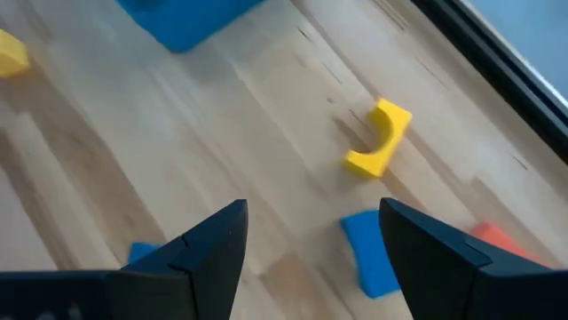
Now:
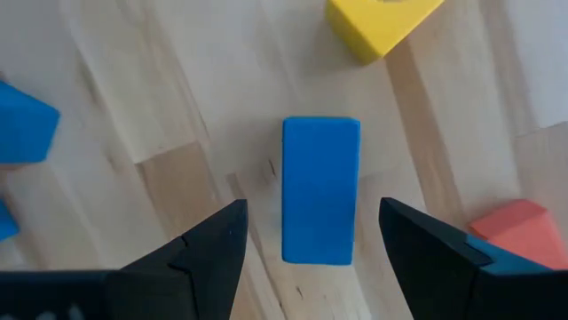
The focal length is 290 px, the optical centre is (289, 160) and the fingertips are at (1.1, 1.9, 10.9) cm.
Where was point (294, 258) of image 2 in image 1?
[376, 293]
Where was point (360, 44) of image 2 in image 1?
[364, 173]
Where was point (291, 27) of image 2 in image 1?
[323, 173]
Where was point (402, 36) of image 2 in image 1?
[383, 166]
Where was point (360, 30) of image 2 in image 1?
[363, 167]
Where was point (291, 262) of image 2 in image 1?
[373, 297]
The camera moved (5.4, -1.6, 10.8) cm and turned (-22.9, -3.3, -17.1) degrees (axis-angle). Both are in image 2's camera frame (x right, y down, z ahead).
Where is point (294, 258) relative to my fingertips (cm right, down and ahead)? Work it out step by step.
Match in image 1: (376, 293)
Lens distortion: small
Corrected for the turn = (376, 293) rotated by (22.9, 3.3, 17.1) degrees = (361, 191)
Parallax in x = 361 − 294 = 67 px
Pixels from centre = 361 − 289 = 72 px
Depth = (focal length × move right − pixels from centre × move ahead) ÷ parallax = (290 × 5.4 − 72 × 10.8) ÷ 67 = (1566 − 777.6) ÷ 67 = 788.4 ÷ 67 = 11.8 cm
Right of the camera = (x − centre x) × depth ÷ focal length = (294 − 289) × 11.8 ÷ 290 = 0.2 cm
Down from the camera = (y − centre y) × depth ÷ focal length = (258 − 160) × 11.8 ÷ 290 = 4.0 cm
From the fingertips = (right, down, depth) − fingertips = (0.2, 4.0, 11.8) − (1.1, 1.9, 10.9) = (-0.9, 2.1, 0.9) cm
Would the fingertips close on that exact spot? no
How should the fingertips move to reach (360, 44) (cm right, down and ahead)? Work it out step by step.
Match in image 1: (364, 173)
Lens distortion: small
Corrected for the turn = (364, 173) rotated by (22.9, 3.3, 17.1) degrees = (397, 80)
Parallax in x = 397 − 360 = 37 px
Pixels from centre = 397 − 289 = 108 px
Depth = (focal length × move right − pixels from centre × move ahead) ÷ parallax = (290 × 5.4 − 108 × 10.8) ÷ 37 = (1566 − 1166.4) ÷ 37 = 399.6 ÷ 37 = 10.8 cm
Right of the camera = (x − centre x) × depth ÷ focal length = (360 − 289) × 10.8 ÷ 290 = 2.6 cm
Down from the camera = (y − centre y) × depth ÷ focal length = (44 − 160) × 10.8 ÷ 290 = -4.3 cm
From the fingertips = (right, down, depth) − fingertips = (2.6, -4.3, 10.8) − (1.1, 1.9, 10.9) = (1.5, -6.2, -0.1) cm
Would the fingertips close on that exact spot? no
